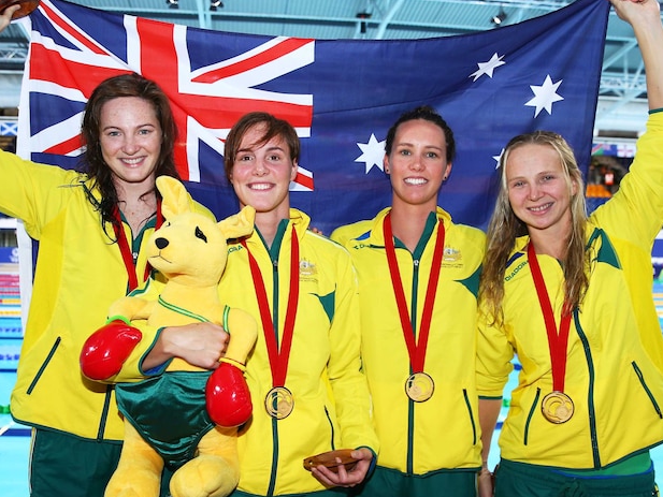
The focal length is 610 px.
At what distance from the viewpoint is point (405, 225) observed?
235 centimetres

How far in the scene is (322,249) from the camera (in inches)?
83.1

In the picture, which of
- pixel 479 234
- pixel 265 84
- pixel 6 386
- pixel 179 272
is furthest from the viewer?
pixel 6 386

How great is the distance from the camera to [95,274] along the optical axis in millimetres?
2087

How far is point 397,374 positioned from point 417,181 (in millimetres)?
710

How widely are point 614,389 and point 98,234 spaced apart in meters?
1.82

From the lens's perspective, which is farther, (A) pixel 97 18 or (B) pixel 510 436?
(A) pixel 97 18

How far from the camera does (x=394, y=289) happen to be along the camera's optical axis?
2.23 metres

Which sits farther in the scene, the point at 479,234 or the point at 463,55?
the point at 463,55

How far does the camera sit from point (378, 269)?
2.27m

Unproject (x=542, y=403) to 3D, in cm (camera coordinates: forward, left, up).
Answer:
(204, -70, -51)

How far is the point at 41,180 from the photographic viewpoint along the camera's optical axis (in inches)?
84.9

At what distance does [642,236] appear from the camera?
220 centimetres

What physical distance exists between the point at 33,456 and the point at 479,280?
1.69m

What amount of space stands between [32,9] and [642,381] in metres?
2.59

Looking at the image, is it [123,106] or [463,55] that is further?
[463,55]

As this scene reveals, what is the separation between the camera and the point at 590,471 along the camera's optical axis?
6.54 feet

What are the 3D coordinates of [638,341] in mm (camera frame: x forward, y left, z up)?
(2088, -1043, -317)

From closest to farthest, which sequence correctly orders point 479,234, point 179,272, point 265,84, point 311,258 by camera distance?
point 179,272, point 311,258, point 479,234, point 265,84

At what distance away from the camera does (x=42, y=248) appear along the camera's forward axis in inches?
85.7

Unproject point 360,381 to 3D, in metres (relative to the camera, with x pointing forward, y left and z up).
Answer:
(2.06, -0.10, -0.45)

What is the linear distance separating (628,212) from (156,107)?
1.75 metres

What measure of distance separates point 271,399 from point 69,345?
2.45 ft
